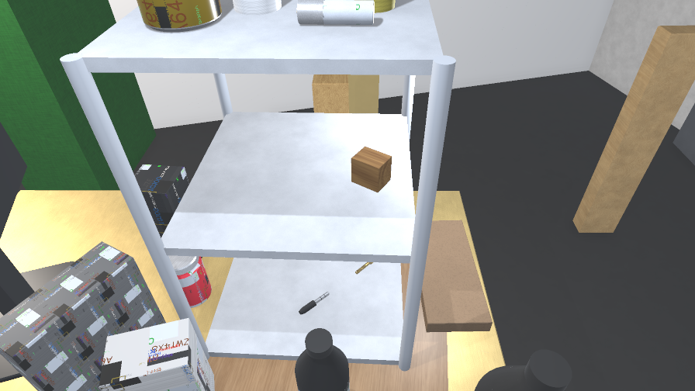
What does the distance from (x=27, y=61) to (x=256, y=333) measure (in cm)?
172.2

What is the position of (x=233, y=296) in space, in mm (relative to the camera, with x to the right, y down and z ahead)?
(-193, 172, 745)

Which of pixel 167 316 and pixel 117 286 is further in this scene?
pixel 167 316

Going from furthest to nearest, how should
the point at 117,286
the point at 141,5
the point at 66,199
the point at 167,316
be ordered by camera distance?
the point at 66,199 > the point at 167,316 > the point at 117,286 > the point at 141,5

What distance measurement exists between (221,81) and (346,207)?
321 mm

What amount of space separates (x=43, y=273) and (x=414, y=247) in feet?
2.318

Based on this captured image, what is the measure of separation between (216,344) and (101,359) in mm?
161

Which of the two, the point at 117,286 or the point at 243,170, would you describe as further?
the point at 243,170

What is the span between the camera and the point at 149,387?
20.30 inches

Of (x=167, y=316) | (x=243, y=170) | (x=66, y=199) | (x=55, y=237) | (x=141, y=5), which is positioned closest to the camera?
(x=141, y=5)

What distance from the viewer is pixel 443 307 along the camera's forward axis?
0.707m

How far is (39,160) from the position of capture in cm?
206.9

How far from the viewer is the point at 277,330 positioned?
2.276ft

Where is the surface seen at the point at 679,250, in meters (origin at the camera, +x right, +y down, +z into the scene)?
(1.493, 0.246, 1.970)

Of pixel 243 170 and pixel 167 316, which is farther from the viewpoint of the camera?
pixel 167 316

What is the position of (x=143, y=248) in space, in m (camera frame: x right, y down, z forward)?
(-0.396, 0.103, 0.853)

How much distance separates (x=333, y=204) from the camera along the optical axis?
22.43 inches

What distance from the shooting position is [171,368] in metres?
0.505

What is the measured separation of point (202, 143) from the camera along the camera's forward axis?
2.691 m

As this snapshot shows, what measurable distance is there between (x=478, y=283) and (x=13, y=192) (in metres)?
0.846

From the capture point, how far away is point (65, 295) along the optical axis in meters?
0.521

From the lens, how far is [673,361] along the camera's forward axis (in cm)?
157.2

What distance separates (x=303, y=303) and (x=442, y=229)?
0.989ft
